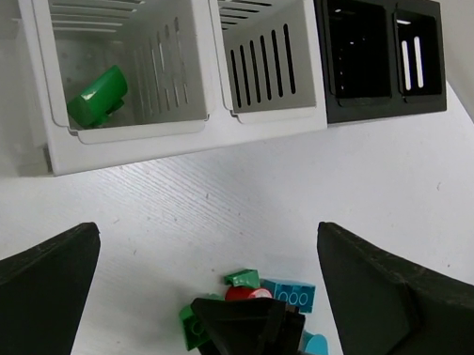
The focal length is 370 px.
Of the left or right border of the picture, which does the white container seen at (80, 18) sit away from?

Right.

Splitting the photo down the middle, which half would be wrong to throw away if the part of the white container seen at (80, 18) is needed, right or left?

Left.

